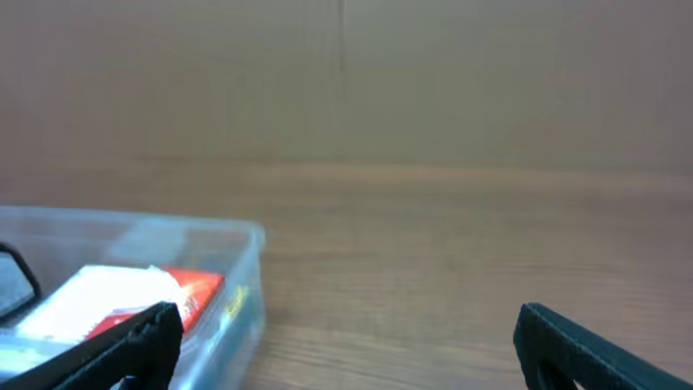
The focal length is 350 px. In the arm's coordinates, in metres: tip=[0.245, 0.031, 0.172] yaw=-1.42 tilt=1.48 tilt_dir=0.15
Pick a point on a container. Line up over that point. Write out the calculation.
Container: at (66, 238)
Where the gripper would land: below the image
Gap right in the image ~ -0.291 m
Gap up in the image ~ 0.222 m
Image right, in the arm's axes = (cos(yaw), sin(yaw)) = (cos(-1.42), sin(-1.42)) = (0.150, -0.989)
Image up, in the arm's axes = (-sin(yaw), cos(yaw)) = (0.989, 0.150)
Move = gap right * image right + gap up * image up = -0.291 * (0.150, -0.989) + 0.222 * (0.989, 0.150) = (0.176, 0.321) m
New position = tip + move = (0.245, 0.031) + (0.176, 0.321) = (0.421, 0.352) m
Length of the move = sqrt(0.176**2 + 0.321**2) = 0.366 m
Lined up before the move (within 0.02 m)? 0.366 >= 0.02, so no
